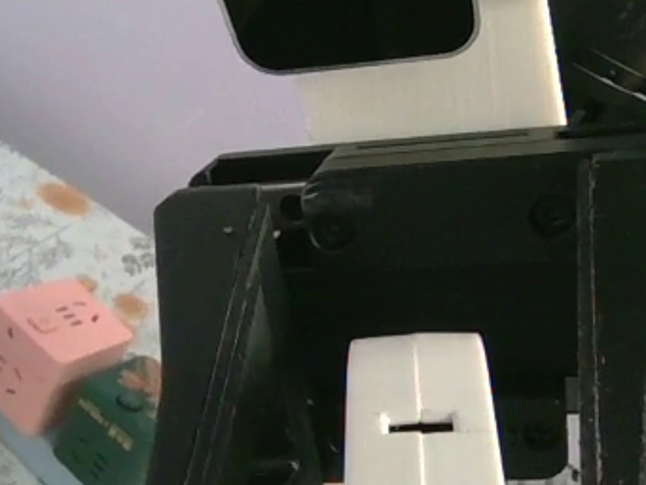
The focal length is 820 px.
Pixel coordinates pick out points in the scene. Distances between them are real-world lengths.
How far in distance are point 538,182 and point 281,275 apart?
48 mm

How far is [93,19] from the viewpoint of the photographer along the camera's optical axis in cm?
79.0

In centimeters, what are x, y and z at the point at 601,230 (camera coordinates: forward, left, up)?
(11.8, -4.1, 0.2)

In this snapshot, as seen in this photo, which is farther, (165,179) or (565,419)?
(165,179)

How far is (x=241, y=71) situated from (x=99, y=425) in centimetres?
40.7

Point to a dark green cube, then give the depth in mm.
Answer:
[105,429], 448 mm

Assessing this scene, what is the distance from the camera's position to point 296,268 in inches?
6.03

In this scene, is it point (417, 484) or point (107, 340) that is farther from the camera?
point (107, 340)

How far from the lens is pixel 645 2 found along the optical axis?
0.652 ft

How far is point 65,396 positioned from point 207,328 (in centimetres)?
38.4

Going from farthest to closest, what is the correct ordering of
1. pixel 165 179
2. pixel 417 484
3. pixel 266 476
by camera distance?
pixel 165 179, pixel 266 476, pixel 417 484

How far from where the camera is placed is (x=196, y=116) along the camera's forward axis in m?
0.790

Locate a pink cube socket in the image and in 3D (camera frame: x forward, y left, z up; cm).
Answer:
[48, 349], at (46.0, 14.7, -5.9)

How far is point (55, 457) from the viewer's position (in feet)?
1.560

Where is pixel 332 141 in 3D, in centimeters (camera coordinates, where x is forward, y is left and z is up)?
(16.5, -0.2, 2.0)

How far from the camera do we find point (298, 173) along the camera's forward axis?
0.547ft

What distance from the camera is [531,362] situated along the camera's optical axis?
15.3 cm

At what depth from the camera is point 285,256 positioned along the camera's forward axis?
153mm

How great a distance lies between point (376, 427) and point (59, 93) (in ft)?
2.603
